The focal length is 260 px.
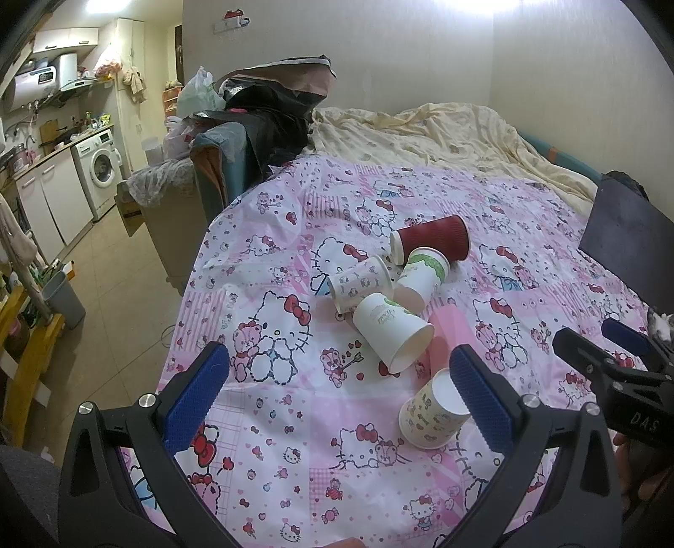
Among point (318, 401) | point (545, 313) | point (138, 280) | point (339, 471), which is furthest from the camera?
point (138, 280)

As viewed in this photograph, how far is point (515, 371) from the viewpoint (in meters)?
0.277

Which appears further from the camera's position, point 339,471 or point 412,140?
point 412,140

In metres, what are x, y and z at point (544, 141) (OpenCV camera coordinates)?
(1.139, -0.716, 0.956)

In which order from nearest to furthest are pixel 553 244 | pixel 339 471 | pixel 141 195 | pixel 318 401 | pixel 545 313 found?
pixel 339 471 < pixel 318 401 < pixel 545 313 < pixel 553 244 < pixel 141 195

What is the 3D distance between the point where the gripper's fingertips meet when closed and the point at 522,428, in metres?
0.097

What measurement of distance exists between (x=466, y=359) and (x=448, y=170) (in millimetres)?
966

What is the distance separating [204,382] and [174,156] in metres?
0.857

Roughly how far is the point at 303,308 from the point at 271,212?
8.87 inches

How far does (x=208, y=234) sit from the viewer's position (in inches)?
16.67

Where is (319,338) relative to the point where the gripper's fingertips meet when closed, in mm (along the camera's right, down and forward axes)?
(-24, 52, 191)

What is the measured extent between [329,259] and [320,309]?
0.335 ft

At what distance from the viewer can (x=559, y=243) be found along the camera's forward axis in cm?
51.6

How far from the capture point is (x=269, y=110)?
3.075 ft

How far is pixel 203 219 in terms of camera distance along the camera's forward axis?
672mm

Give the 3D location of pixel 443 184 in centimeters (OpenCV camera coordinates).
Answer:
(32.3, -26.5, 72.2)

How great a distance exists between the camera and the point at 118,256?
1.253m

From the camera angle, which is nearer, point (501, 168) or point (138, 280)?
point (501, 168)

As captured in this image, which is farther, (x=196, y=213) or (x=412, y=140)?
(x=412, y=140)

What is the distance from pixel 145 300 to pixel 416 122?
173.5 centimetres

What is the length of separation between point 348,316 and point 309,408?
0.143 metres

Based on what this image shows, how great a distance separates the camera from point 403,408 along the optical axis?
0.798ft

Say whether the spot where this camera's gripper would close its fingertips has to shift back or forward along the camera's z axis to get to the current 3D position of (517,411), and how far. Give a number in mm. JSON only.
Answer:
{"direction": "back", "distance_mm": 73}

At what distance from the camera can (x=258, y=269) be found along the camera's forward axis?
381mm

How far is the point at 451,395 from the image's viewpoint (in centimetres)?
19.4

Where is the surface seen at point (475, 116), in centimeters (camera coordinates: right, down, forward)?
(83.6, -94.0, 121.8)

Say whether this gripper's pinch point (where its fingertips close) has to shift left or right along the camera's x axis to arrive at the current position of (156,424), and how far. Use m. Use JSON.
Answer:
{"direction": "left", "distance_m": 0.056}
